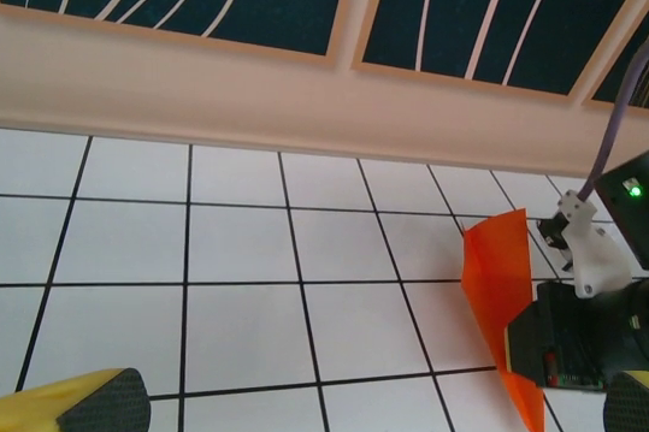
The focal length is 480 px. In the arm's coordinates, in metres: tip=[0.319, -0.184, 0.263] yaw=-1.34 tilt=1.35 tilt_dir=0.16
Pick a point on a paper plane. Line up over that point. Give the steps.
Paper plane: pixel (499, 302)
Where the gripper would land: below the image
Error right in the image ≈ 0.173 m
Error up in the image ≈ 0.223 m
Image right, in the arm's axes = (cos(yaw), sin(yaw)) = (cos(-1.34), sin(-1.34)) = (0.229, -0.973)
Image up, in the arm's axes = (-sin(yaw), cos(yaw)) = (0.973, 0.229)
Move = error right × image right + error up × image up = 0.173 × (0.229, -0.973) + 0.223 × (0.973, 0.229) = (0.257, -0.117) m
Target = tip + move = (0.319, -0.184) + (0.257, -0.117) = (0.576, -0.301) m
Length of the move = √(0.257² + (-0.117)²) = 0.282 m
Lined up to begin with (within 0.02 m)? 0.282 ≥ 0.02, so no
